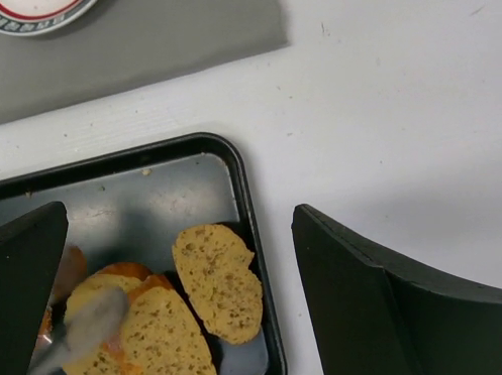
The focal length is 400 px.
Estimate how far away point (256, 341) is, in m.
0.34
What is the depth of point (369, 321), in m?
0.08
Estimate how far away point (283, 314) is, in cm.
34.2
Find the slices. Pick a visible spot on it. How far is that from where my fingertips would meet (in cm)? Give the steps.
Where the fingertips would meet: pixel (177, 213), depth ≈ 14.9 cm
Slices: pixel (218, 280), depth ≈ 32.6 cm
Ahead = object depth - fingertip depth = 32.6 - 14.9 = 17.7 cm
Right of the fingertips ≈ 2.7 cm
Down from the fingertips ≈ 7.8 cm
Total distance = √(ahead² + right² + down²) = √(17.7² + 2.7² + 7.8²) = 19.5 cm
